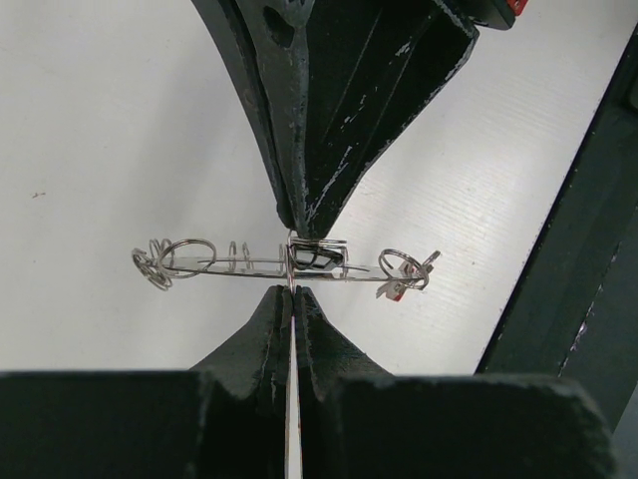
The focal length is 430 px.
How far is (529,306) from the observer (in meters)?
0.384

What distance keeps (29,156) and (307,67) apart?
1.183ft

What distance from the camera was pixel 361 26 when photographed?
0.111 m

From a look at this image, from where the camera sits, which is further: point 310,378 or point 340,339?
point 340,339

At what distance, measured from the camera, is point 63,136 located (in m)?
0.362

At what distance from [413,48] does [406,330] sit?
29.7cm

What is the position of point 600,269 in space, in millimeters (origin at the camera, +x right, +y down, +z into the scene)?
(244, 26, 384)

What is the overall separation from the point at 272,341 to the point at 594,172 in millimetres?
388

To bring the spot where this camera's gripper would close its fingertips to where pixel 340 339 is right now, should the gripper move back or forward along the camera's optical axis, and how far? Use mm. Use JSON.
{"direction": "back", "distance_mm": 52}

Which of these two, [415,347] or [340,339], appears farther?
[415,347]

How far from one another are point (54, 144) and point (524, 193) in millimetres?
409

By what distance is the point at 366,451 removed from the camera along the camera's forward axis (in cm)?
3.1

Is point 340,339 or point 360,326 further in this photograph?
point 360,326

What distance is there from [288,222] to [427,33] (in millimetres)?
68

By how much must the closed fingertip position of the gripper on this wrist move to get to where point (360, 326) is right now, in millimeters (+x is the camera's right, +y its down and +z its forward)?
(44, 56, 229)

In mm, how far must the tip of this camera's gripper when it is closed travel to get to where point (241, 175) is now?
240

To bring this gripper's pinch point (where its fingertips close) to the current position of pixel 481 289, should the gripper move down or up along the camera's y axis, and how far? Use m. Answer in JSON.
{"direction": "down", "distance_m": 0.024}

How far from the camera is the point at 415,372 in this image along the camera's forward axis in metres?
0.382

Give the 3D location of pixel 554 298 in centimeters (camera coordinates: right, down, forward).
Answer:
(20.5, 5.2, 38.4)

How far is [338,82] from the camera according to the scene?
117 millimetres

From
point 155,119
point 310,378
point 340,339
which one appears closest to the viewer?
point 310,378

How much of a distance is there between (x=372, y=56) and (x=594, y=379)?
39.3 cm

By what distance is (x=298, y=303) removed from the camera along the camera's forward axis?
0.122 metres

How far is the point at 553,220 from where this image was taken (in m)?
0.382

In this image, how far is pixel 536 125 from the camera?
14.91 inches

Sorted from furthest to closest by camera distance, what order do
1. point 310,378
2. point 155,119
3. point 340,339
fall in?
point 155,119 > point 340,339 > point 310,378

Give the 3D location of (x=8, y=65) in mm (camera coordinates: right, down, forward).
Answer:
(-269, -150, 358)
